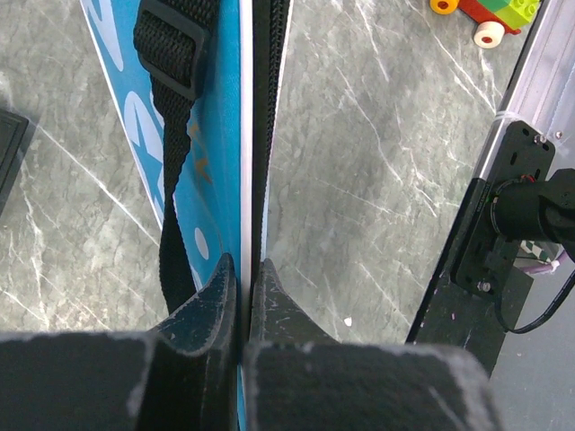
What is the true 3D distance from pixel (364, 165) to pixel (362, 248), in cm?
8.2cm
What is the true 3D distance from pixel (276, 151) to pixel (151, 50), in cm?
23.7cm
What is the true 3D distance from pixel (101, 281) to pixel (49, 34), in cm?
19.7cm
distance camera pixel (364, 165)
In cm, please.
38.8cm
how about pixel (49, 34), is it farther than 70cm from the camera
no
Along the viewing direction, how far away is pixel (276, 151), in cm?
35.5cm
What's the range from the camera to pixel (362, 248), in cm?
39.0cm
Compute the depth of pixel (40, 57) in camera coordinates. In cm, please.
28.7cm
